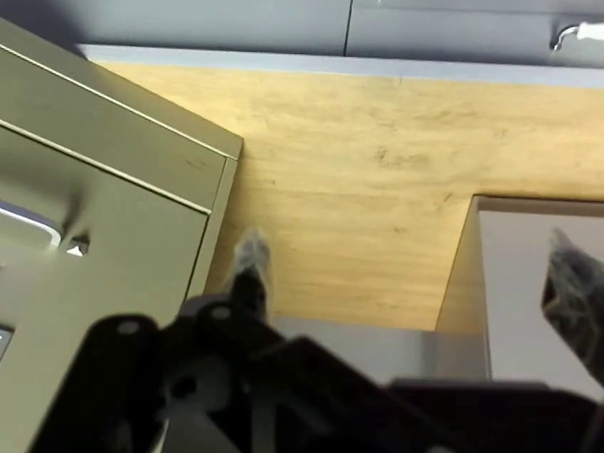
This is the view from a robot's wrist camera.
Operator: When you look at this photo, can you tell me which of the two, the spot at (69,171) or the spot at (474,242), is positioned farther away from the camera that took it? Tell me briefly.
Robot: The spot at (474,242).
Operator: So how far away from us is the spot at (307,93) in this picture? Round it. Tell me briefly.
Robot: I'd say 54 cm.
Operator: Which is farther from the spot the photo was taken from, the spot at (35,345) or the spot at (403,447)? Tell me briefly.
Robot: The farther one is the spot at (35,345).
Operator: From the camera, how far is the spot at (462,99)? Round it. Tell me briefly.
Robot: Its depth is about 52 cm.
